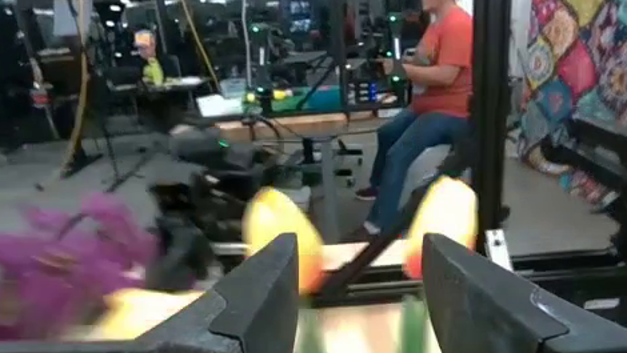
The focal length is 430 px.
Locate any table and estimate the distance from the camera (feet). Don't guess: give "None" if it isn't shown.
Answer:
column 279, row 129, 6.1 ft
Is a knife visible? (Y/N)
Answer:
N
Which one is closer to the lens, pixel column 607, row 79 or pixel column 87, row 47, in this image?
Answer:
pixel column 607, row 79
